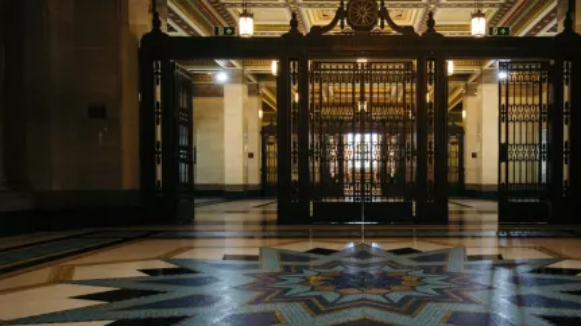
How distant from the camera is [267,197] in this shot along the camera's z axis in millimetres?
16799

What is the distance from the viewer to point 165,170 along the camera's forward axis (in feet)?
24.7

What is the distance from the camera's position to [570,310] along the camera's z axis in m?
2.36

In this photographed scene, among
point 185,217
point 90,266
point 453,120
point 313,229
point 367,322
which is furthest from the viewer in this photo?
point 453,120

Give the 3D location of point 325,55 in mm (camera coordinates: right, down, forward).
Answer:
(546, -1588, 7292)

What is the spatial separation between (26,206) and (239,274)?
4062 mm

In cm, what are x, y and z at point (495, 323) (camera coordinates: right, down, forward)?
(96, 76, 220)

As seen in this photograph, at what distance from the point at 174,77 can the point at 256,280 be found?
16.2 feet

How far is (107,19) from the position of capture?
7057 mm

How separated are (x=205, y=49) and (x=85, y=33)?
152cm

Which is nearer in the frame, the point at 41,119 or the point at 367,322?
the point at 367,322

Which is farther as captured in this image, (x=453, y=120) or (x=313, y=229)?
(x=453, y=120)

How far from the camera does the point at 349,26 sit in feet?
23.6

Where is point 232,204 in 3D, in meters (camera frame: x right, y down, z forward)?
(-1.38, 1.03, 13.02)

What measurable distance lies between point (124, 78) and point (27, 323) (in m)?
4.97

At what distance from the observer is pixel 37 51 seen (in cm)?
680

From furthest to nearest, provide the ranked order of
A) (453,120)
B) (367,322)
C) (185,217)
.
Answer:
(453,120) → (185,217) → (367,322)

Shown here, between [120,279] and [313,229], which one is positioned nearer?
[120,279]

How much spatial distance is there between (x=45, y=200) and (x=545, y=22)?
9.88 meters

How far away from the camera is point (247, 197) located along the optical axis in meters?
16.1

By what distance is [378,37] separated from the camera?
7069mm

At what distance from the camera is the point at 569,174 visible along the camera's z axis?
6.50 m

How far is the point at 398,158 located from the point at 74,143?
4.65 metres
